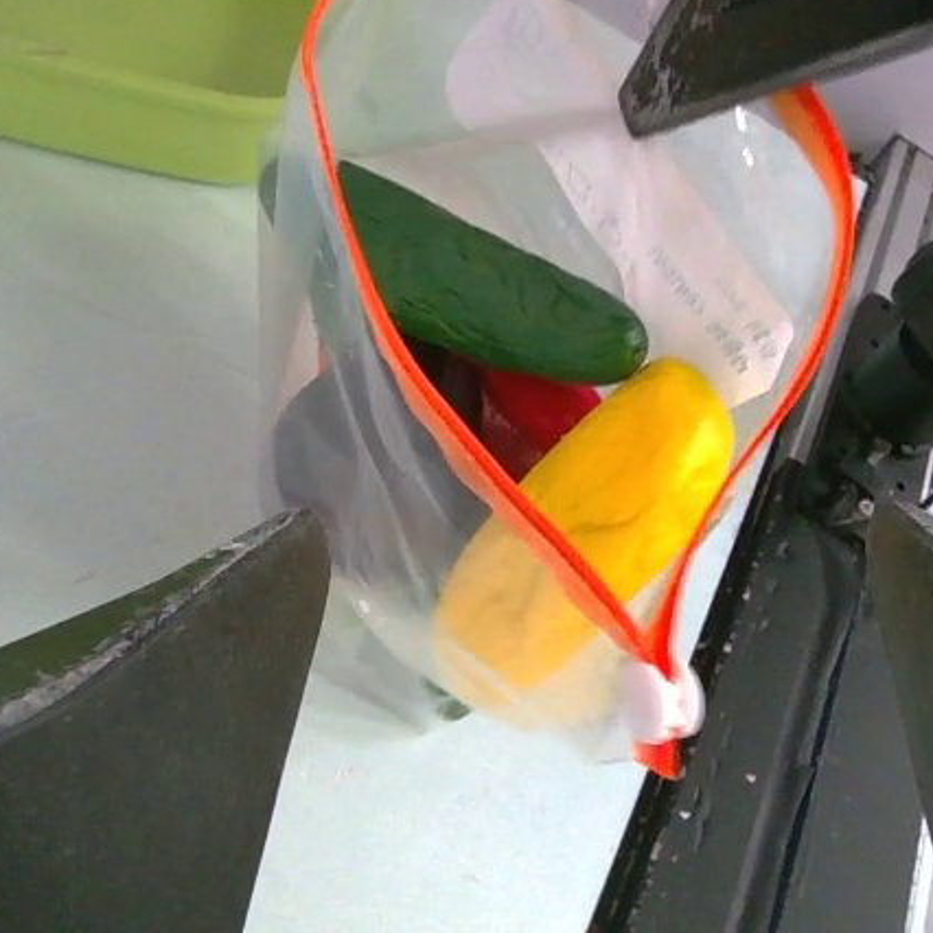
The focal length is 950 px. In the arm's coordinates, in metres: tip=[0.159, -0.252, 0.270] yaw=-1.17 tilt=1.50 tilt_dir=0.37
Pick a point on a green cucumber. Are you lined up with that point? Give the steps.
Green cucumber: at (485, 298)
Where the gripper would land, going straight down: (357, 852)
Error right in the image ≈ -0.008 m (measured in the arm's xy plane; from this camera angle, the point appears right of the landing spot)
Error up in the image ≈ 0.107 m
Image right, in the arm's axes = (cos(yaw), sin(yaw)) = (cos(-1.17), sin(-1.17)) = (0.390, -0.921)
Image up, in the arm's axes = (-sin(yaw), cos(yaw)) = (0.921, 0.390)
Move = error right × image right + error up × image up = -0.008 × (0.390, -0.921) + 0.107 × (0.921, 0.390) = (0.095, 0.049) m
New position = tip + move = (0.159, -0.252) + (0.095, 0.049) = (0.254, -0.203) m
Distance to move = √(0.095² + 0.049²) = 0.107 m
Lined up (within 0.02 m)? 0.107 ≥ 0.02, so no
